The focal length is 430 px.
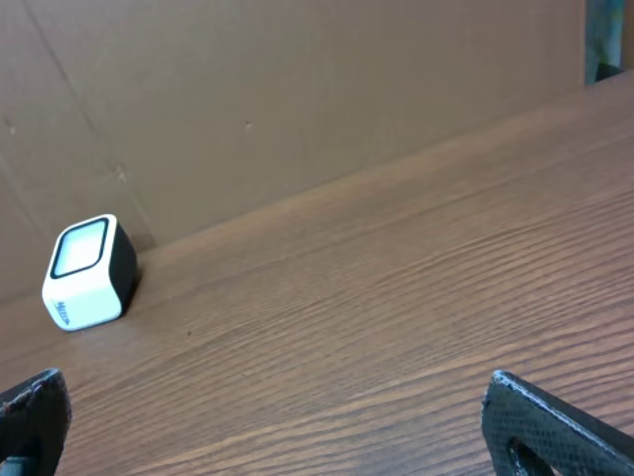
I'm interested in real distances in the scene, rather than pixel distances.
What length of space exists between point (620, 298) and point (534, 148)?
0.273m

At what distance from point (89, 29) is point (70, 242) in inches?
10.40

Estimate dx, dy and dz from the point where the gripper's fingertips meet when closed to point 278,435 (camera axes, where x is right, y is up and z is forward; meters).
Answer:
(-0.018, -0.104, 0.204)

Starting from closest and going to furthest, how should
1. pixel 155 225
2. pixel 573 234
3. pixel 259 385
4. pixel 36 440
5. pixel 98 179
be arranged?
pixel 36 440 < pixel 259 385 < pixel 573 234 < pixel 98 179 < pixel 155 225

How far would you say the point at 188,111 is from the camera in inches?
22.10

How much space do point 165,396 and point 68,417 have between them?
294mm

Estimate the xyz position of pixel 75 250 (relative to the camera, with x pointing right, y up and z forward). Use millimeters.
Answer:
(-298, -16, 501)

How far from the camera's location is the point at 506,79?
2.056ft

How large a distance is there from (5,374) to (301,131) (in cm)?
47.7

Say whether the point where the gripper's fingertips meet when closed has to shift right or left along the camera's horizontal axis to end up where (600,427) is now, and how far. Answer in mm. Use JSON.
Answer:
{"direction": "right", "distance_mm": 54}

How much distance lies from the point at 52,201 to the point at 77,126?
0.394 ft

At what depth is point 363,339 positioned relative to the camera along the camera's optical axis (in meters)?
0.354

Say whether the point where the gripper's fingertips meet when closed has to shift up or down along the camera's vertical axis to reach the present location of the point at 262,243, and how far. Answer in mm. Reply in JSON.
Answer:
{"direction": "up", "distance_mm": 27}

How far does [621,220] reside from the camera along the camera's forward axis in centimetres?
39.2

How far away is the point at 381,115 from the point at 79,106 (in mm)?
409

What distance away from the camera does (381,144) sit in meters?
0.634

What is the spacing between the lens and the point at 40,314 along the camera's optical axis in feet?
1.839

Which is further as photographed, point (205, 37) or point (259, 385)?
point (205, 37)

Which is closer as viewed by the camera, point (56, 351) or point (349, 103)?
point (56, 351)

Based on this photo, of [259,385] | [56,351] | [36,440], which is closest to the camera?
[36,440]

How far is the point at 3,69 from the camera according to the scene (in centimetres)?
49.5

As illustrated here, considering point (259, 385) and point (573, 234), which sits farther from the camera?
point (573, 234)

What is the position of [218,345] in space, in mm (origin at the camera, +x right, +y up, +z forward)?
(-93, -101, 397)

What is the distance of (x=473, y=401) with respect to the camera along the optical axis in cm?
28.3

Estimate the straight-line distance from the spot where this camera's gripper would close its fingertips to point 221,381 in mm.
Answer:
286

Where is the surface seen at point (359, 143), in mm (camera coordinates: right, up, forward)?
(60, 136, 627)

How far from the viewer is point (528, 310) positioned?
0.335 m
